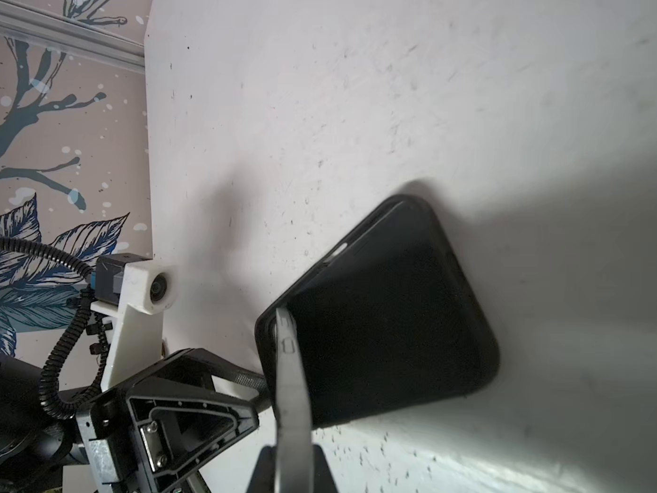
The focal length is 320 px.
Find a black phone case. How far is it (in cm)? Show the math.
Pixel: (398, 345)
Edge pixels: (328, 254), (402, 407)
Size in pixels = √((402 − 328)² + (407 − 254)²) = 170 px
True size ≈ 7.3 cm
Distance from the camera = focal length × true size / size in pixels = 320 × 7.3 / 170 = 13.7 cm
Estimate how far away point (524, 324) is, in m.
0.10
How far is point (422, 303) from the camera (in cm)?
12.0
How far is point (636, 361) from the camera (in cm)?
7.6
